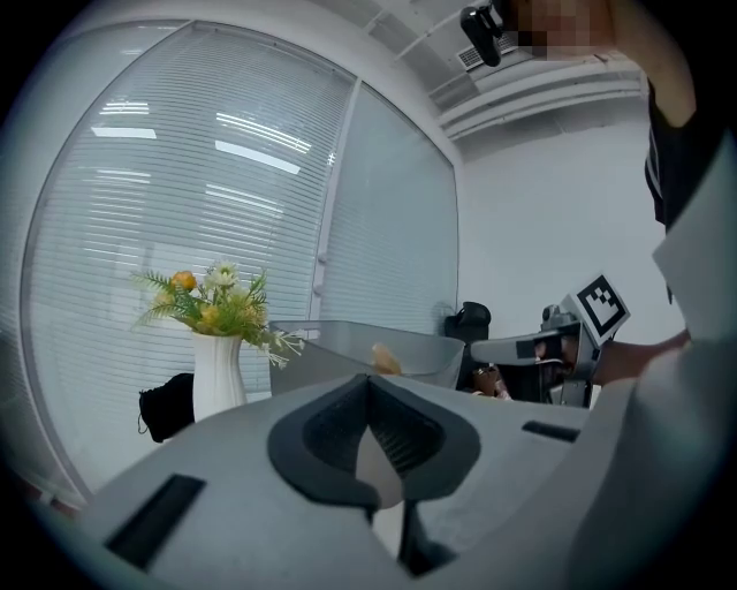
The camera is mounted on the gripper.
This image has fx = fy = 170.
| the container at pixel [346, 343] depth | 49.6 centimetres. |
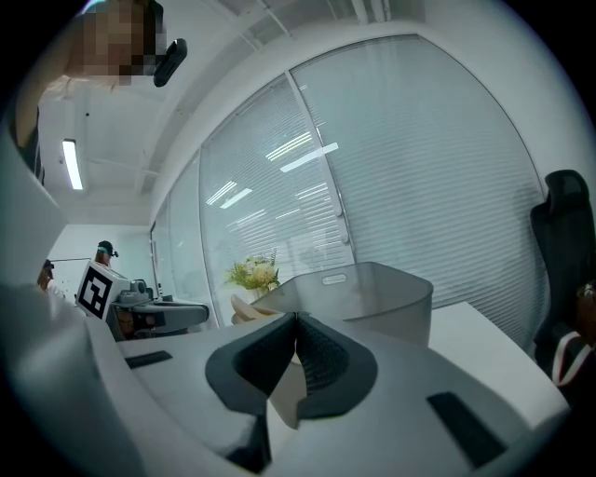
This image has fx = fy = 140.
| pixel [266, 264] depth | 40.9 centimetres. |
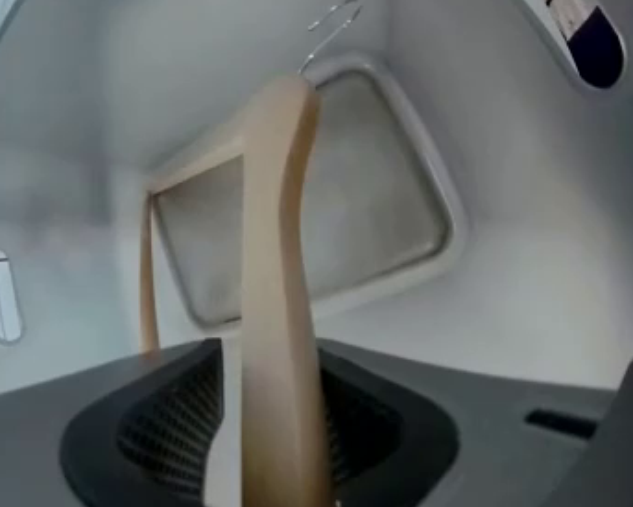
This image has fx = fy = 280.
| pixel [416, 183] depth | 25.0 centimetres. |
